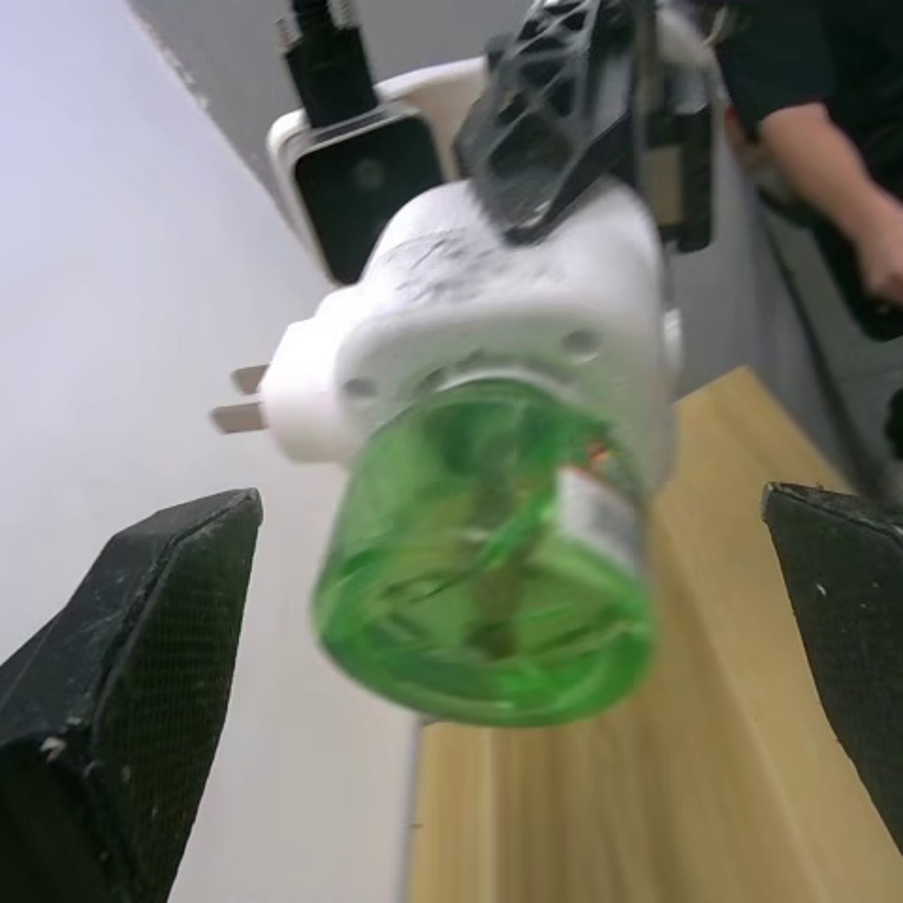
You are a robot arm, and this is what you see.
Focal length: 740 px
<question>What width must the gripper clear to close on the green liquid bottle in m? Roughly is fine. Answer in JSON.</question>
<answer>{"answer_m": 0.04}</answer>
